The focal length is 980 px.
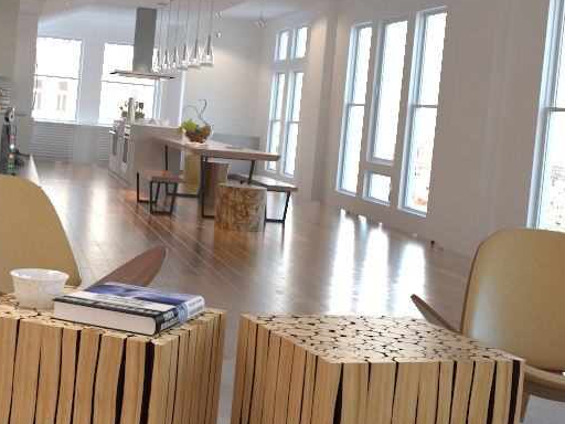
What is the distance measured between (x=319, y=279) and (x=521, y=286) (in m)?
3.16

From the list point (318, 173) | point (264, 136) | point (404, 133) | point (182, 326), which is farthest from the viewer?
point (264, 136)

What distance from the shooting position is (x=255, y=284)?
6262 millimetres

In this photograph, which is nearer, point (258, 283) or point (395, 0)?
point (258, 283)

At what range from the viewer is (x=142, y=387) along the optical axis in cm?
225

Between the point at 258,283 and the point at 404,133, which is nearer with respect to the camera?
the point at 258,283

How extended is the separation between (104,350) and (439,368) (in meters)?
0.79

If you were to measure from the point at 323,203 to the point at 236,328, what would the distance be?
27.0 feet

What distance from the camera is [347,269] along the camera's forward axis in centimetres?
730

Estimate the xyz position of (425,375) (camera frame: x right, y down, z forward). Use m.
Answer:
(0.33, 0.38, 2.36)

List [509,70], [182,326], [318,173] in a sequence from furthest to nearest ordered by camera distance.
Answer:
[318,173], [509,70], [182,326]

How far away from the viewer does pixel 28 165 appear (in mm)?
9716

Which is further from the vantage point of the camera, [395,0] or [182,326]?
[395,0]

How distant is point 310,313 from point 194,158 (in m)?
9.01

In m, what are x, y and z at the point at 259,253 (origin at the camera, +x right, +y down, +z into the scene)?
(-0.18, 0.32, 7.70)

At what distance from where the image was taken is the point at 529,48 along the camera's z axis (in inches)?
327

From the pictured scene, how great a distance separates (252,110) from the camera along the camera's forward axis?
16964 millimetres

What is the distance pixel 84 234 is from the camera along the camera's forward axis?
7.74 meters

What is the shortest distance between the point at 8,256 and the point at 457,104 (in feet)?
20.6

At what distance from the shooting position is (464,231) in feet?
29.5

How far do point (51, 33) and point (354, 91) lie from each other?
637 centimetres

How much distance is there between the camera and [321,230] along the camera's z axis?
982cm

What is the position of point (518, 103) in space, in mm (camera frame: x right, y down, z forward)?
(1967, -920, 8436)
